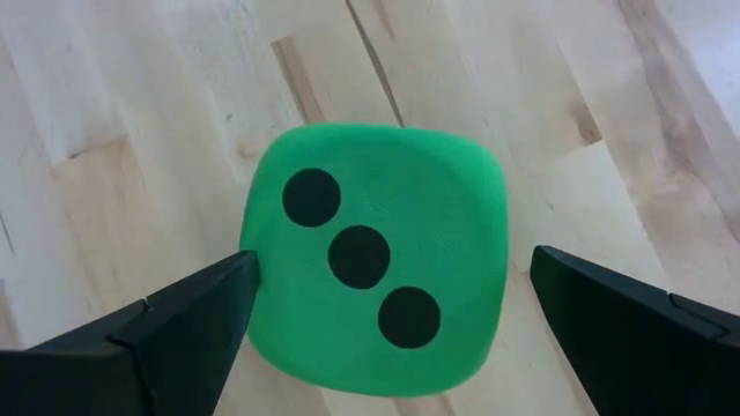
the green die physical width	2.8 inches.
